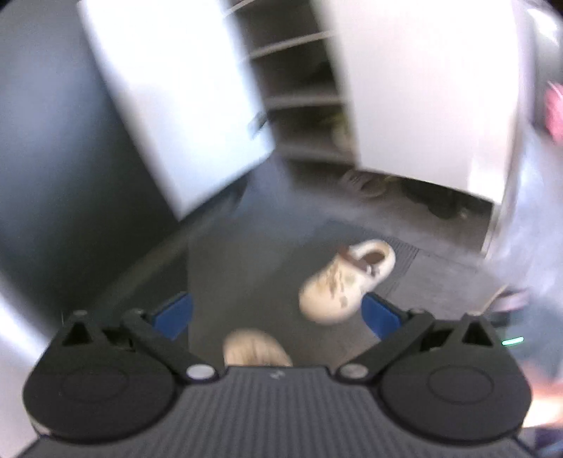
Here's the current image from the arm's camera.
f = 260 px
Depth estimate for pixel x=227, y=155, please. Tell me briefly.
About 0.828 m.
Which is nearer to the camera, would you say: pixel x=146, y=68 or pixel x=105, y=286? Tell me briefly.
Pixel x=146, y=68, by the look of it.
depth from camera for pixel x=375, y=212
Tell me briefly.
It's 0.760 m away.
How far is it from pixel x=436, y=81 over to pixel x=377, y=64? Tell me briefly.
The distance is about 0.132 m.
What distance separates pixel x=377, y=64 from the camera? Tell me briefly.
Somewhere near 0.444 m.
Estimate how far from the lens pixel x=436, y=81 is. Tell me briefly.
About 0.394 m from the camera.
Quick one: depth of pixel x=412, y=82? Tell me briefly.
Its depth is about 0.428 m.
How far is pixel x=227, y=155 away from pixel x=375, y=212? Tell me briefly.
Around 0.507 m.
